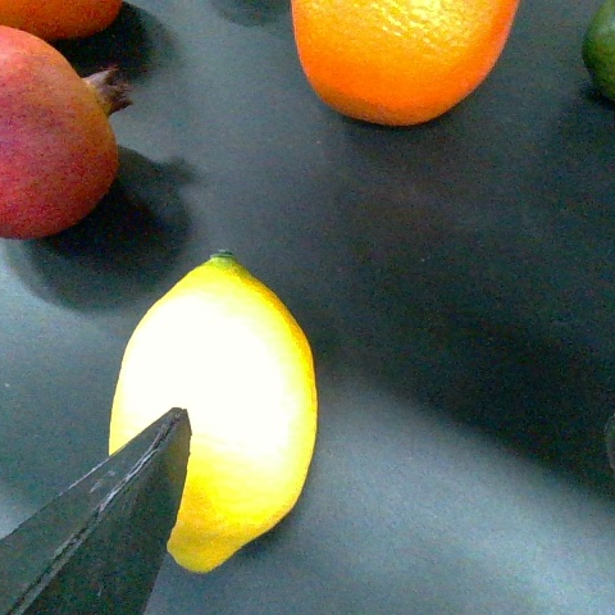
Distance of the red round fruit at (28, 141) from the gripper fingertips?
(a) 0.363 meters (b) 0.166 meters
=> (b)
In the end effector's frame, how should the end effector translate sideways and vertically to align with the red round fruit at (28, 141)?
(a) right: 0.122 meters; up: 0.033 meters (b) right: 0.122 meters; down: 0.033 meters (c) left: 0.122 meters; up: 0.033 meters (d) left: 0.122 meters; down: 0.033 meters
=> (c)
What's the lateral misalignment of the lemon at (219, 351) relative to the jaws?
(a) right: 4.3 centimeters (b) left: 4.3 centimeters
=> (b)
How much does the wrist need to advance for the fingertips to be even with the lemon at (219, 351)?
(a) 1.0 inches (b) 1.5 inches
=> (b)
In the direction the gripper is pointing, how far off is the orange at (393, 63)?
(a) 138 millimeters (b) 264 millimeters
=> (a)
